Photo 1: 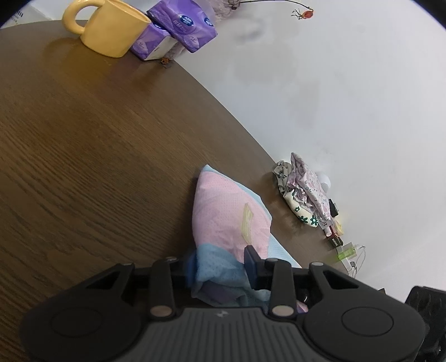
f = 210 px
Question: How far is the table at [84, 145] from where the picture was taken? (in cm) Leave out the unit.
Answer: 13.5

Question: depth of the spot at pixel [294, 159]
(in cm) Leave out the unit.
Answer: 53.8

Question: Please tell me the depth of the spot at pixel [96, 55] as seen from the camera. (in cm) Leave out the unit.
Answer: 20.1

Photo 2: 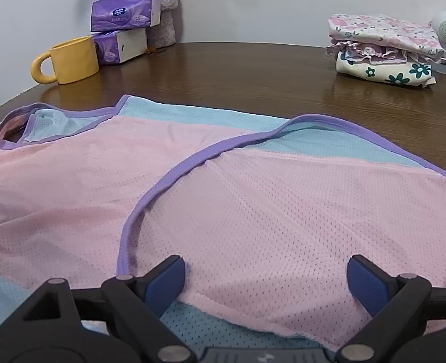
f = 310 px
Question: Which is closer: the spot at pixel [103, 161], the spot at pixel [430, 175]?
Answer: spot at pixel [430, 175]

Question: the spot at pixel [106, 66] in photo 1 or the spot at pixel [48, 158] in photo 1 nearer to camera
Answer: spot at pixel [48, 158] in photo 1

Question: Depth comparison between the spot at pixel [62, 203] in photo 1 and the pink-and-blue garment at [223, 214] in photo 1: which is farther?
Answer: pink-and-blue garment at [223, 214] in photo 1

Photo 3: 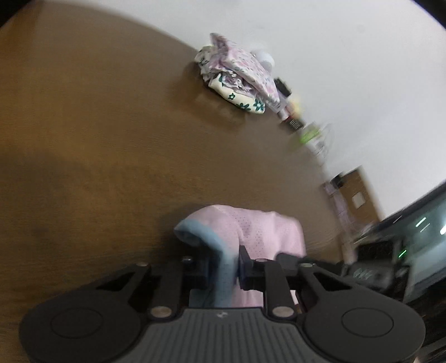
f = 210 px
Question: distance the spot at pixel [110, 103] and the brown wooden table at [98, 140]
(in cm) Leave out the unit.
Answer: 5.4

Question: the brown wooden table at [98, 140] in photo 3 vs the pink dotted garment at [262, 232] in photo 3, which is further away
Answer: pink dotted garment

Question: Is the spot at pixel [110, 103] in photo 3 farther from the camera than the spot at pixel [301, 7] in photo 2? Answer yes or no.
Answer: no

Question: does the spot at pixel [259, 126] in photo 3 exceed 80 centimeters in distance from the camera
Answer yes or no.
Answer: no

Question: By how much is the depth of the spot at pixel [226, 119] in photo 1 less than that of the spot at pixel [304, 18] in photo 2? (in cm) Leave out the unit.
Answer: 13.2

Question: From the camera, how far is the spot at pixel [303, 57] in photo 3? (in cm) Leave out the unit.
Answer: 56.1

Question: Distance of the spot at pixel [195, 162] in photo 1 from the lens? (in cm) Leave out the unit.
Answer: 26.2

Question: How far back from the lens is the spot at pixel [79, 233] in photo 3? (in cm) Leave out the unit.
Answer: 10.5

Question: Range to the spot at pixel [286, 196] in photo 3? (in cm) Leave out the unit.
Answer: 36.2

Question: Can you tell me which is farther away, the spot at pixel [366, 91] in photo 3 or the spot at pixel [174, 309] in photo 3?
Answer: spot at pixel [366, 91] in photo 3

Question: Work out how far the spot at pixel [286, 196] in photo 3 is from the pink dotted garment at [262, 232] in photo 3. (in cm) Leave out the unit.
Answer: 18.6

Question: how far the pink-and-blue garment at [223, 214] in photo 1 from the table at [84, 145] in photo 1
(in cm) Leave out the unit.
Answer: 13.5

